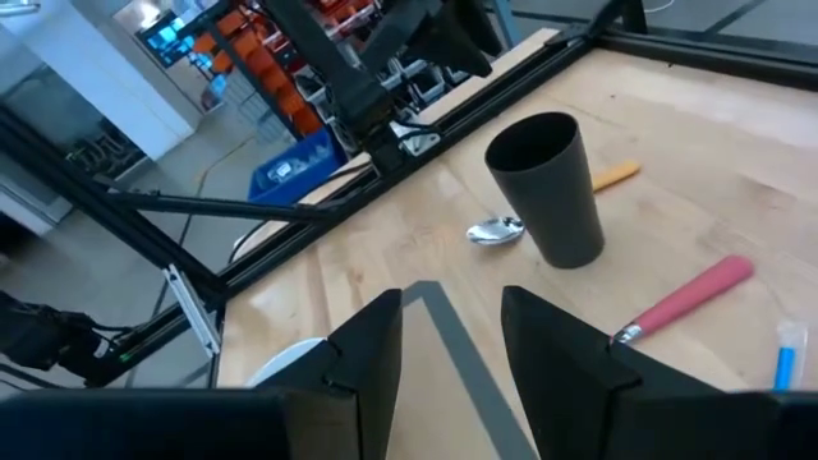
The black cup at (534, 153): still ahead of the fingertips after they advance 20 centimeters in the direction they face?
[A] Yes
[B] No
A
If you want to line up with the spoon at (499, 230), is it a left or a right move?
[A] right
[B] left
A
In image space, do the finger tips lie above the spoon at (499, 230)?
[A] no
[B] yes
A
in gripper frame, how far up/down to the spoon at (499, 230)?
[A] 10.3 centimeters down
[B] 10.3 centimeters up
A
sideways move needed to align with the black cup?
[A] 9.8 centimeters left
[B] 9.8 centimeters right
B
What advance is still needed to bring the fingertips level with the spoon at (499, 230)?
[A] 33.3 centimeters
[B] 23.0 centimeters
A
